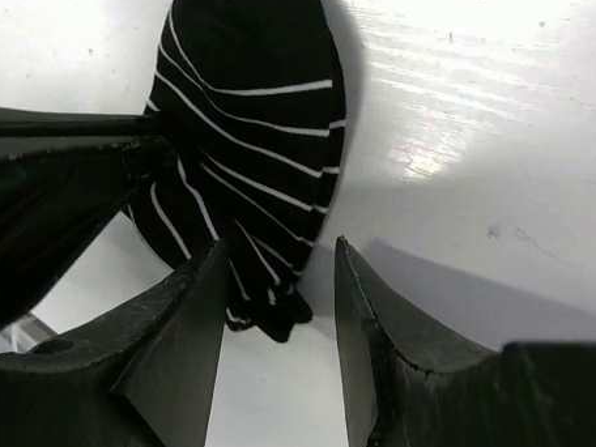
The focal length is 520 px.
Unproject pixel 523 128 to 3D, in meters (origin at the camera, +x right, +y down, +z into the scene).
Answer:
(0.053, -0.022, 0.118)

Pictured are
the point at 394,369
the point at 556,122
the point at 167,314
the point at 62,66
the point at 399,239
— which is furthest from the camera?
the point at 62,66

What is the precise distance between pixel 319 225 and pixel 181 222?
0.053 meters

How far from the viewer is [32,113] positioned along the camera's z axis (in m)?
0.157

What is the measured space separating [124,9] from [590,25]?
0.160 m

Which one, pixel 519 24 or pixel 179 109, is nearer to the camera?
pixel 519 24

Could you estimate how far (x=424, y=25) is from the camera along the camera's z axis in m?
0.126

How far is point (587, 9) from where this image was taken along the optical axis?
105 mm

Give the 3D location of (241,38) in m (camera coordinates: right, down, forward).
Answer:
(-0.017, -0.055, 0.149)

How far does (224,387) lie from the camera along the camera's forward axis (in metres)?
0.208

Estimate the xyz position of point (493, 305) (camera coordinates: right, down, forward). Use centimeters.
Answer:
(5.0, 2.1, 13.3)

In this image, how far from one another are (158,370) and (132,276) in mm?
154

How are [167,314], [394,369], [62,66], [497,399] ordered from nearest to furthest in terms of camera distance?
[497,399] < [394,369] < [167,314] < [62,66]

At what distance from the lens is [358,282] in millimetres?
112

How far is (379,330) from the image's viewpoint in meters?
0.087

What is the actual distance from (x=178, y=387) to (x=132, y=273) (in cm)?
14.2

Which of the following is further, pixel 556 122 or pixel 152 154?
pixel 152 154

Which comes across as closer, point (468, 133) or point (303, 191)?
point (468, 133)

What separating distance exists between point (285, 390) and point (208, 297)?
0.079m

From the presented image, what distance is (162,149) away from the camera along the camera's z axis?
17.4cm

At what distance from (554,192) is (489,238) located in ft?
0.064

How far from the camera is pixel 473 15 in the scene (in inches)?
4.68

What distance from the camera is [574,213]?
117 mm
